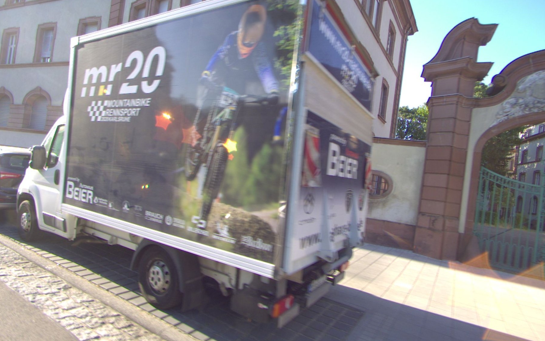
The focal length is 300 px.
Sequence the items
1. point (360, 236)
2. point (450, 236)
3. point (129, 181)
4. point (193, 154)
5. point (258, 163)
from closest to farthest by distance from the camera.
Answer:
point (258, 163) → point (193, 154) → point (129, 181) → point (360, 236) → point (450, 236)

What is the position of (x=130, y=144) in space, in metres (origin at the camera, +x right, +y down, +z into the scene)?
(-1.56, -0.27, 3.30)

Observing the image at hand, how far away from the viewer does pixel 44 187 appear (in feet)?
15.4

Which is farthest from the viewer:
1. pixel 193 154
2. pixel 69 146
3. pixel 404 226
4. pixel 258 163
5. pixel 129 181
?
pixel 404 226

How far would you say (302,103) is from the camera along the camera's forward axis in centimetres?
227

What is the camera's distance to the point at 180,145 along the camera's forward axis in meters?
2.90

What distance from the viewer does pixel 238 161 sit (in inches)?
101

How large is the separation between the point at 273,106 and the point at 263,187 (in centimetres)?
63

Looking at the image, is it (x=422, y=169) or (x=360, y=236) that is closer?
(x=360, y=236)

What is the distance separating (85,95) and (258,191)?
2.91 meters

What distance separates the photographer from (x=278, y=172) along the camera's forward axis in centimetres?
233

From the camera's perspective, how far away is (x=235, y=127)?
8.42 ft

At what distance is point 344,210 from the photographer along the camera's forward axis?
3.34 metres

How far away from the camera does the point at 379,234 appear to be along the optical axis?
852 cm

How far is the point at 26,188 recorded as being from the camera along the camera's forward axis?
4981 millimetres

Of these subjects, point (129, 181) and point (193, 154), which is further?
point (129, 181)

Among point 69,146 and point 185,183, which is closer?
point 185,183

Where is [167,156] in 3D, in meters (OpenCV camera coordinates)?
(-1.05, -0.13, 2.99)

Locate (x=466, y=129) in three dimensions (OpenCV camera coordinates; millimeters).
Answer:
(5188, -1043, 7976)

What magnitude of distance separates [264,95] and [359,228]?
6.64 ft

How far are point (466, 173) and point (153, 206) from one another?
26.5 feet

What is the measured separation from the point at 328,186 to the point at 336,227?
23.1 inches

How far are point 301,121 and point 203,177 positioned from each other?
106 cm
